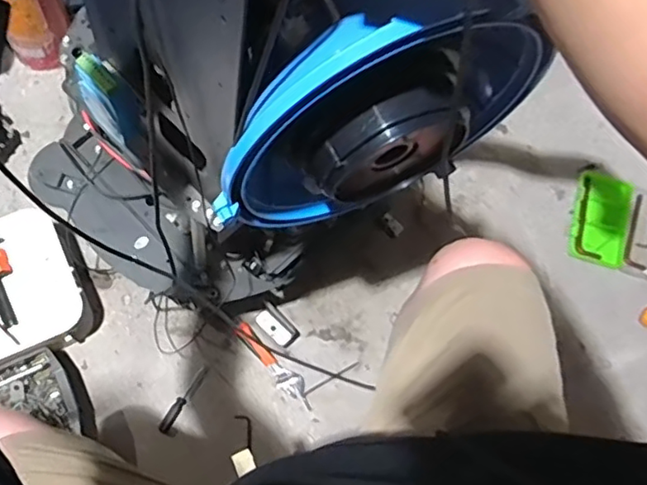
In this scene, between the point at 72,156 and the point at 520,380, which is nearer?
the point at 520,380

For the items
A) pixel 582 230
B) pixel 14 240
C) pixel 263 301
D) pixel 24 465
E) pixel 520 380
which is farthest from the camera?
pixel 582 230

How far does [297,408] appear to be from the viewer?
1.072m

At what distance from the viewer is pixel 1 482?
0.246 m

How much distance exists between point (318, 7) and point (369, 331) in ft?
2.471

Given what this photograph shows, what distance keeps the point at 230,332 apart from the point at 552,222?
2.238ft

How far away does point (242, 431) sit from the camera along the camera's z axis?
3.405 feet

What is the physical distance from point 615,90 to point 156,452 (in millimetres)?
900

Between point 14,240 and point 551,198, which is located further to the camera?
point 551,198

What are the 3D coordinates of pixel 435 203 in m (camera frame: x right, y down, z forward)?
(0.214, -0.078, 1.245)

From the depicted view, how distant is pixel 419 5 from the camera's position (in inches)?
18.82

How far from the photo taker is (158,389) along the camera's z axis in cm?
103.0

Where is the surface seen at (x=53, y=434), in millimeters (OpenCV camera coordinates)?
(-277, 198, 567)

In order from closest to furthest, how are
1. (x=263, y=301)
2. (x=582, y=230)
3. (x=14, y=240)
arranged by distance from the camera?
(x=14, y=240)
(x=263, y=301)
(x=582, y=230)

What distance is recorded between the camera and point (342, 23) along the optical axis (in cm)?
45.9

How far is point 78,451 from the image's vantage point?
1.874ft

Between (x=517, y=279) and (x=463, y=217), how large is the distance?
590 mm

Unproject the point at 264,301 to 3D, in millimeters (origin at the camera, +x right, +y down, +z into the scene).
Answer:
(-112, 109, 1072)

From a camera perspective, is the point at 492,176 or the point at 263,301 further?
the point at 492,176

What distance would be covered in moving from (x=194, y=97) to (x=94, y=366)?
2.220 ft

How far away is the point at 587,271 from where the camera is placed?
4.104ft

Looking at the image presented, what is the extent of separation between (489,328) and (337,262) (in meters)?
0.552

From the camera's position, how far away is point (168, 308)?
108.3 cm
